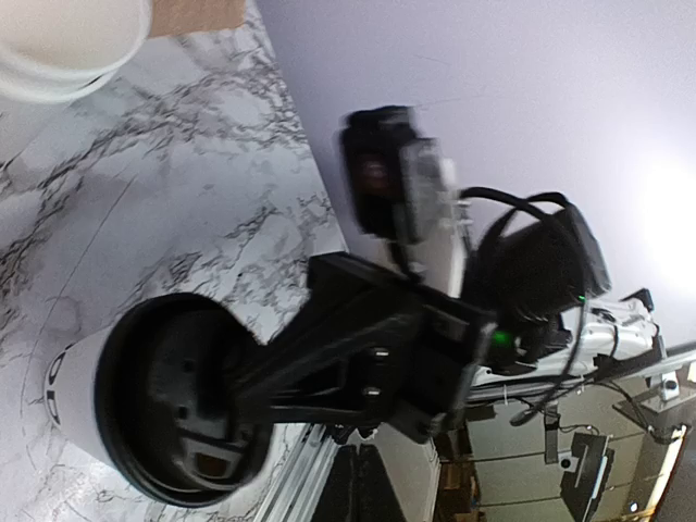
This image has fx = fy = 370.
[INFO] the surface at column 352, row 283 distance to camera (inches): 6.5
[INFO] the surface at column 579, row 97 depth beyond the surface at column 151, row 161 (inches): 7.9
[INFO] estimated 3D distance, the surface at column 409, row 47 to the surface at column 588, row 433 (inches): 33.4
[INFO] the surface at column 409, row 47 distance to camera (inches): 19.6
